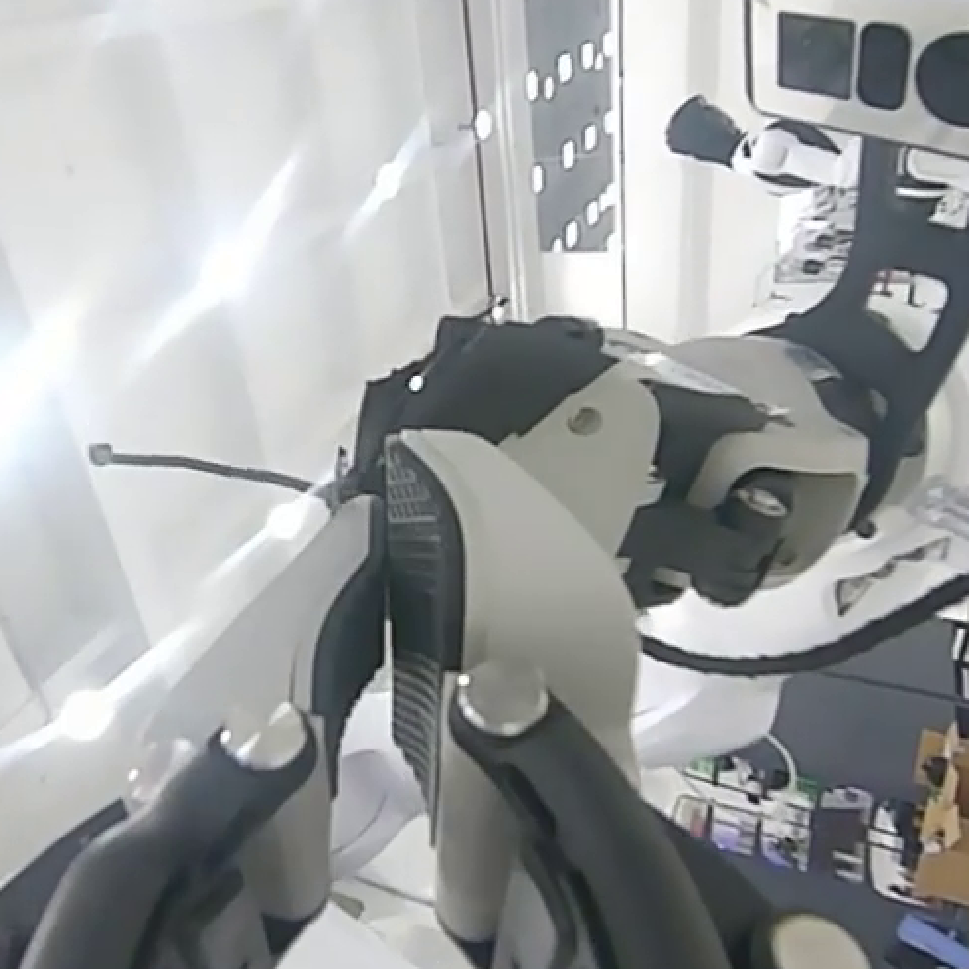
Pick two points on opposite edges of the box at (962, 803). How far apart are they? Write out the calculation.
Real size ≈ 76.1 cm
Opposite edges: (959, 902), (965, 742)
Size in pixels = √((965 - 959)² + (902 - 742)²) = 160 px
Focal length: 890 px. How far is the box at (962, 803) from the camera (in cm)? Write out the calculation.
Distance from the camera = focal length × real size / size in pixels = 890 × 76.1 / 160 = 423.3 cm
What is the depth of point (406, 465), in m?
0.114
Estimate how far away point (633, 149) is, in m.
7.174
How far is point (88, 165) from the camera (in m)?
4.921
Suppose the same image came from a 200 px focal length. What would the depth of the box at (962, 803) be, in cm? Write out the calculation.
Distance from the camera = focal length × real size / size in pixels = 200 × 76.1 / 160 = 95.1 cm
